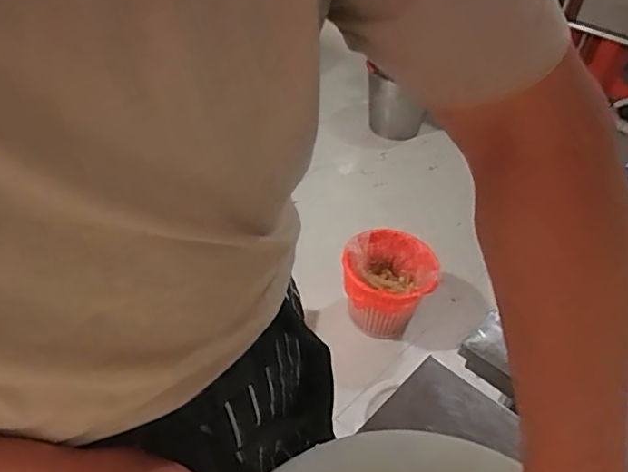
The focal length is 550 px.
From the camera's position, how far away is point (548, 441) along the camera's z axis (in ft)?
0.93

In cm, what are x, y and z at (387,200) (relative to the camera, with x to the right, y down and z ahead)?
(28.6, -14.0, 215.1)

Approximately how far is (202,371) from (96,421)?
0.07 metres

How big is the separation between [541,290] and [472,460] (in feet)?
0.78

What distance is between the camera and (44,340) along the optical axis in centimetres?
28.2

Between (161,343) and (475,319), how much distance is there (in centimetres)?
151.2

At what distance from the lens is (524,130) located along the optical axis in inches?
12.56

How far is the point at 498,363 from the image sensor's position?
68.7 centimetres

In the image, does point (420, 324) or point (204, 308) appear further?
point (420, 324)

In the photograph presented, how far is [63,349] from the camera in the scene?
28.9cm

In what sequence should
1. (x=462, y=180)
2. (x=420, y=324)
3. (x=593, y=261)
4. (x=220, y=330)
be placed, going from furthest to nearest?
(x=462, y=180) > (x=420, y=324) > (x=220, y=330) > (x=593, y=261)

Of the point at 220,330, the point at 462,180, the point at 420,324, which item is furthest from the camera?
the point at 462,180

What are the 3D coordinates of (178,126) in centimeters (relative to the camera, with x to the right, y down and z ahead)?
(-6.6, -5.3, 26.5)

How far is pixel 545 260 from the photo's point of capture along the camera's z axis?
311 mm

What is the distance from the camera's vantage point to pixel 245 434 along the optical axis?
43.2cm

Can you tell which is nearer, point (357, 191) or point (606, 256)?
point (606, 256)

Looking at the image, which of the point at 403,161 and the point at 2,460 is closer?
the point at 2,460

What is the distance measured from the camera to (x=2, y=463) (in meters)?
0.30

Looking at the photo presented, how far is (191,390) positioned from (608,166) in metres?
0.28

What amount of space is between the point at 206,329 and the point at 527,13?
25.0 cm

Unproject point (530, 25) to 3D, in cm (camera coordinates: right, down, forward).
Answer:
(11.3, -11.0, 29.2)

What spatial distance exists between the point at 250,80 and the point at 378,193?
1.92 meters

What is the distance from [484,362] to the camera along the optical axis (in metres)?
0.70
